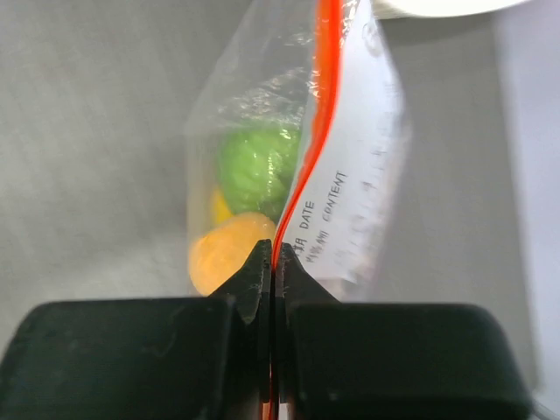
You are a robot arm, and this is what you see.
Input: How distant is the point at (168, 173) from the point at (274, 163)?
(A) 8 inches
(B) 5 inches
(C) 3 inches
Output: B
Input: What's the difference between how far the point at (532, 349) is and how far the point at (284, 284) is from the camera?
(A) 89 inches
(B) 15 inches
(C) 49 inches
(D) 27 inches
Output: B
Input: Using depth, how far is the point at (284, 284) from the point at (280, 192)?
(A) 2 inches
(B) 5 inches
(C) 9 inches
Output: B
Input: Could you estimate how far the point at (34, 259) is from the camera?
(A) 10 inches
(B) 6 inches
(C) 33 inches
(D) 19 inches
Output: A
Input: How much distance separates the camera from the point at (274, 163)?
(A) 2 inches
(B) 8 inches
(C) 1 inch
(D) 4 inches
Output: B
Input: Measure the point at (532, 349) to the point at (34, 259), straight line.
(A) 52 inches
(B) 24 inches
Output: B
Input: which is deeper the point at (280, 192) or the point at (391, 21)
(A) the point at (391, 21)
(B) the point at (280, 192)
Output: A
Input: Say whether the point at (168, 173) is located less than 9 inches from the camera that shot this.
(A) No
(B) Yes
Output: A
